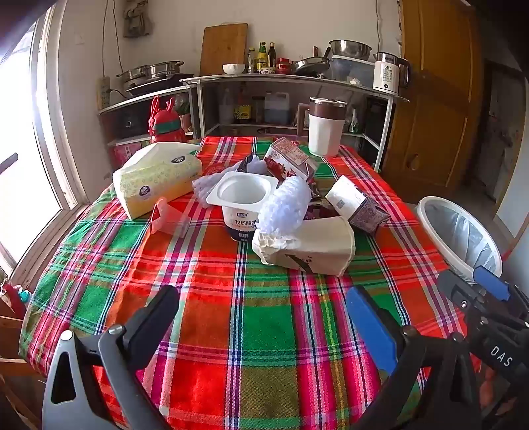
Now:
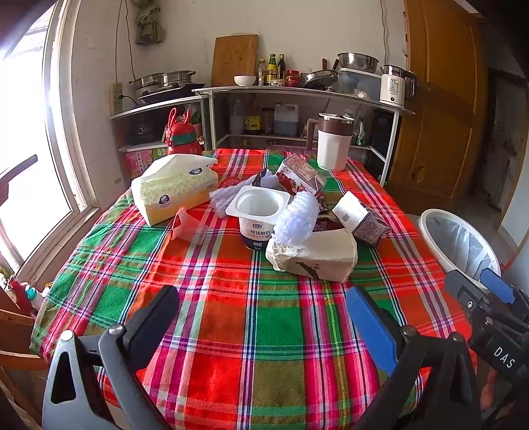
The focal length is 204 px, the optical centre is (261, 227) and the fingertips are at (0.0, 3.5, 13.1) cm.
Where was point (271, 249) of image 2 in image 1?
[257, 240]
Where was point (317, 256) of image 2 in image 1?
[309, 248]
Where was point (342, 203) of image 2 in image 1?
[336, 189]
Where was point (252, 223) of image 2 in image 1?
[236, 211]
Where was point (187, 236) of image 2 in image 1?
[169, 229]
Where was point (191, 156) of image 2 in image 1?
[174, 144]
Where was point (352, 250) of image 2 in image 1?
[349, 240]
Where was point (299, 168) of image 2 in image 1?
[288, 152]
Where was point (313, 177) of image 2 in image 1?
[304, 161]
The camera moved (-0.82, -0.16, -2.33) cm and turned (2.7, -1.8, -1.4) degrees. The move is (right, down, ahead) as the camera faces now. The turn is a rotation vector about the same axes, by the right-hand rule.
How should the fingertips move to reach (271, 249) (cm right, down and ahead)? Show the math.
Same point in image 1: (257, 240)
Lens distortion: small
Corrected for the turn = (257, 240) rotated by (-2.7, 1.8, 1.4) degrees = (263, 250)
Disparity in x = 263 - 271 = -8 px, too small to triangulate
Estimated depth ≈ 20.4 cm
Right of the camera = (x - centre x) · depth / focal length = (271 - 261) · 20.4 / 204 = 1.0 cm
Down from the camera = (y - centre y) · depth / focal length = (249 - 227) · 20.4 / 204 = 2.2 cm
Offset = (right, down, depth) - fingertips = (1.0, 2.2, 20.4) - (0.0, 3.5, 13.1) = (1.0, -1.3, 7.3) cm
Would the fingertips close on that exact spot? no
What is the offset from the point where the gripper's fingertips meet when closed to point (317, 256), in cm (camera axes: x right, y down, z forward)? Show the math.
Same point in image 1: (309, 248)
Lens distortion: small
Corrected for the turn = (309, 248) rotated by (-2.7, 1.8, 1.4) degrees = (315, 259)
Disparity in y = 259 - 256 = 3 px, too small to triangulate
Estimated depth ≈ 18.7 cm
Right of the camera ≈ 5.3 cm
Down from the camera ≈ 2.8 cm
Offset = (right, down, depth) - fingertips = (5.3, 2.8, 18.7) - (0.0, 3.5, 13.1) = (5.3, -0.7, 5.6) cm
Would the fingertips close on that exact spot? no
